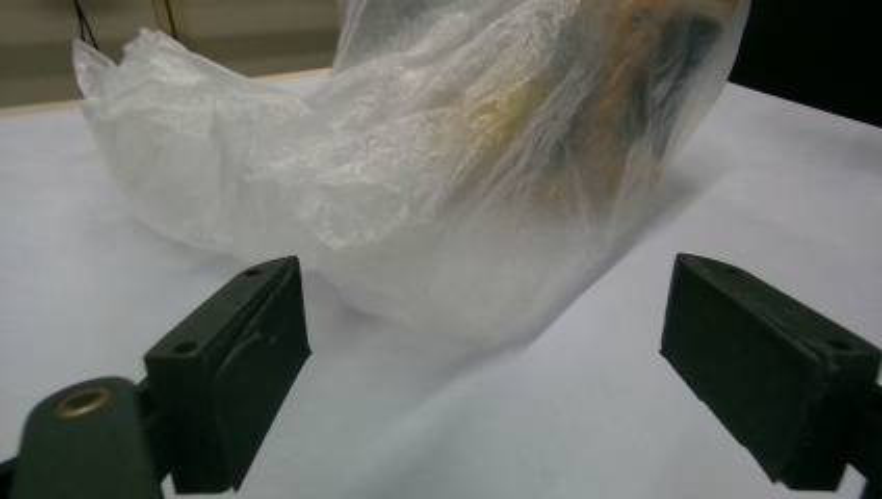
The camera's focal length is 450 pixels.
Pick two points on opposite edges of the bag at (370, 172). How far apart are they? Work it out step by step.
Real size ~ 29.8 cm
Edges: (113, 172), (662, 172)
Size in pixels = 662 - 113 = 549 px
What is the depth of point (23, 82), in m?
1.081
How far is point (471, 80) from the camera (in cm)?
17.4
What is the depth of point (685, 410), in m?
0.179
